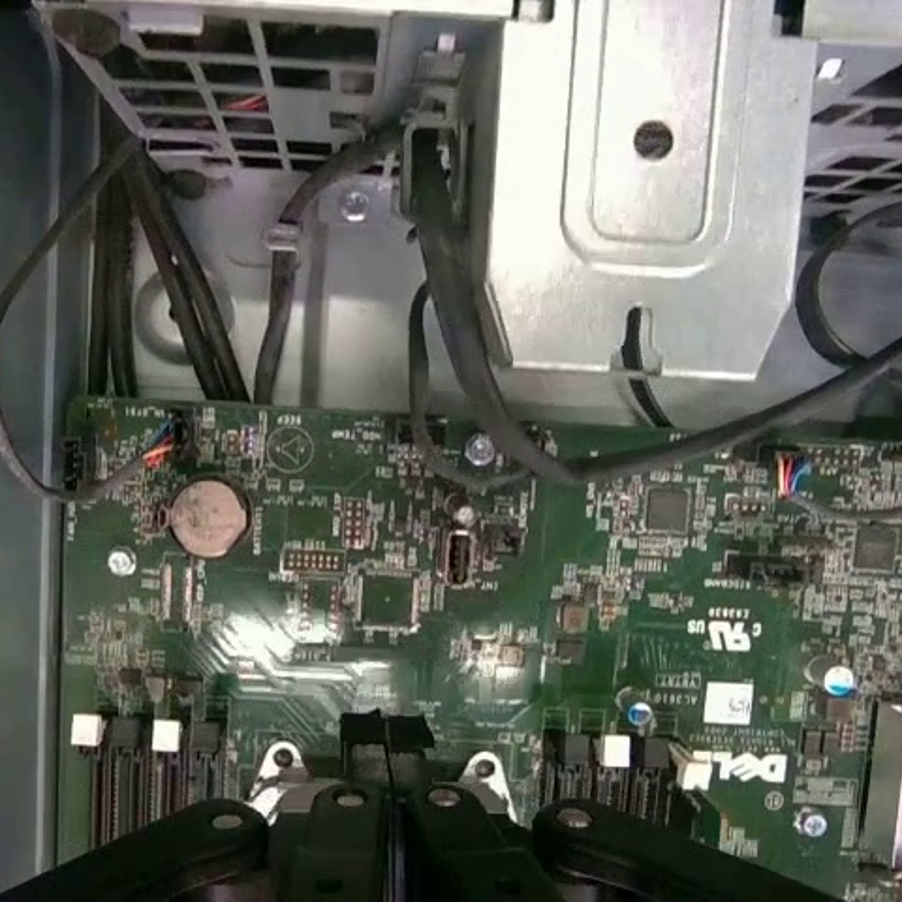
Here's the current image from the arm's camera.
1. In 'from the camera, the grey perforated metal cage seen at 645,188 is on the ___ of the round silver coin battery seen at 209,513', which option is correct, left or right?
Right.
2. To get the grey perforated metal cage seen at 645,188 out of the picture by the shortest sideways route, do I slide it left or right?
Right.
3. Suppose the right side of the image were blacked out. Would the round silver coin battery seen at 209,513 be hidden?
No.
